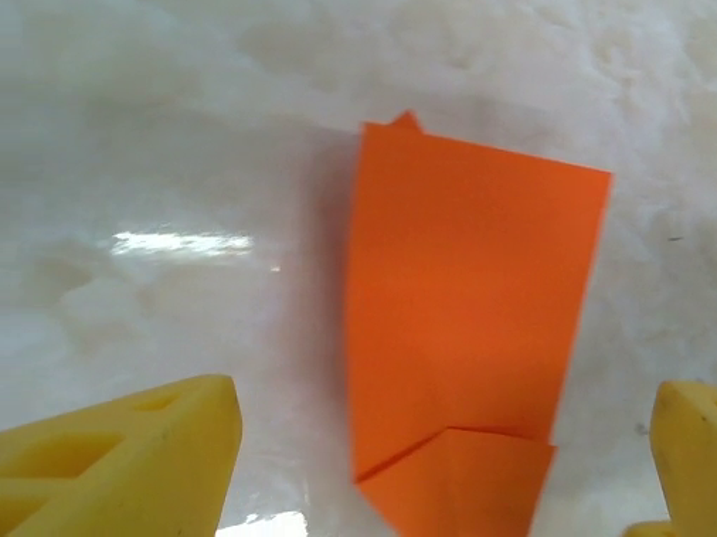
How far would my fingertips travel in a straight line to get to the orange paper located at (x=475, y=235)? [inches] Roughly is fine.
I estimate 3 inches.
